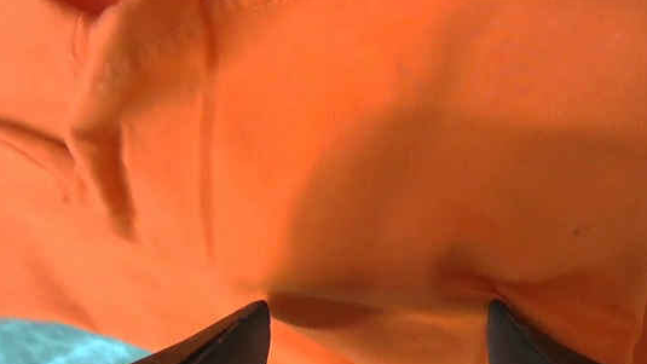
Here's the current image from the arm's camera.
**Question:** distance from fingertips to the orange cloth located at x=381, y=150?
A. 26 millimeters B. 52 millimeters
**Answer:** B

